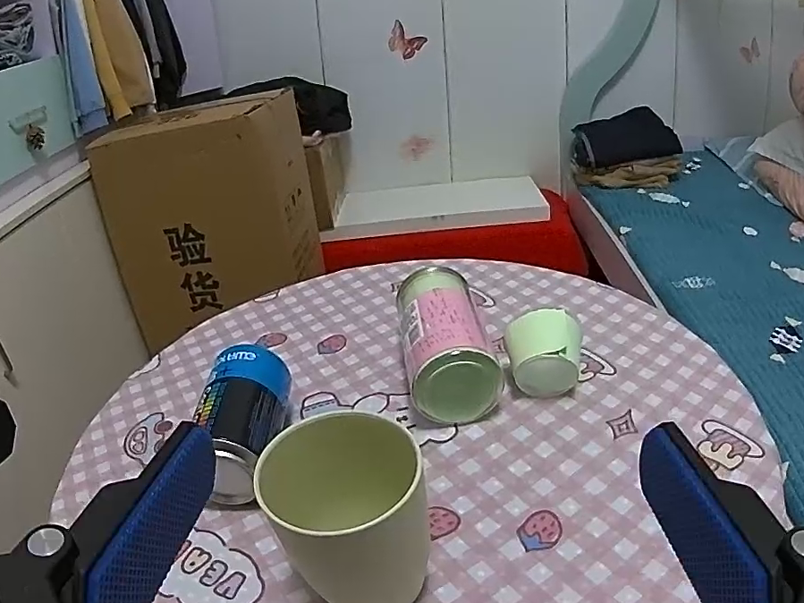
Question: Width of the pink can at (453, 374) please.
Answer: 6.2cm

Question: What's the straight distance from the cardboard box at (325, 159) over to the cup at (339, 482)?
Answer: 137.1cm

